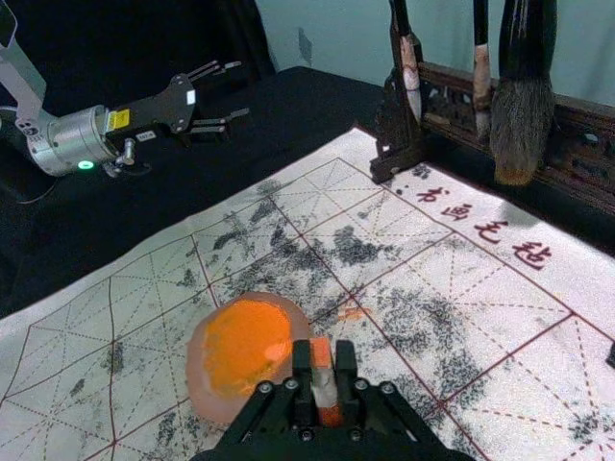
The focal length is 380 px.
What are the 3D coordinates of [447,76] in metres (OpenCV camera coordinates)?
(0.108, -0.118, 0.287)

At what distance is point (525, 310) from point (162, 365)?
26.5 cm

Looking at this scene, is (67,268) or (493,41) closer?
(493,41)

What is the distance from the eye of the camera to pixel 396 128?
36.8cm

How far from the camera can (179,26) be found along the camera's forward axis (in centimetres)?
86.1

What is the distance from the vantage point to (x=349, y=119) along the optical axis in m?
0.53

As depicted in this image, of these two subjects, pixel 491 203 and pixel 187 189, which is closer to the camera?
pixel 491 203

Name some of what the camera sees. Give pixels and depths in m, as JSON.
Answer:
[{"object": "block", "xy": [326, 389], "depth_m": 0.141}]

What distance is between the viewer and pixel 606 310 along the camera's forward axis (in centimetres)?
21.8

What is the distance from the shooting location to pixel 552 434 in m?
0.18

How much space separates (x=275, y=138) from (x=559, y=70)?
1.166ft

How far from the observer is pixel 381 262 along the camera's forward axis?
0.31 meters

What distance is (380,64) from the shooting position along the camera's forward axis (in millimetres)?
573

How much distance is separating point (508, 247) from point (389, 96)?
171 millimetres

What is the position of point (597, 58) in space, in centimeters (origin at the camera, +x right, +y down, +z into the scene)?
(23.5, -13.9, 30.3)

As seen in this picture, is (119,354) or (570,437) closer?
(570,437)

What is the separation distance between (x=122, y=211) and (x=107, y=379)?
0.29 metres

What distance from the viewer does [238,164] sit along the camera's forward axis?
535 millimetres
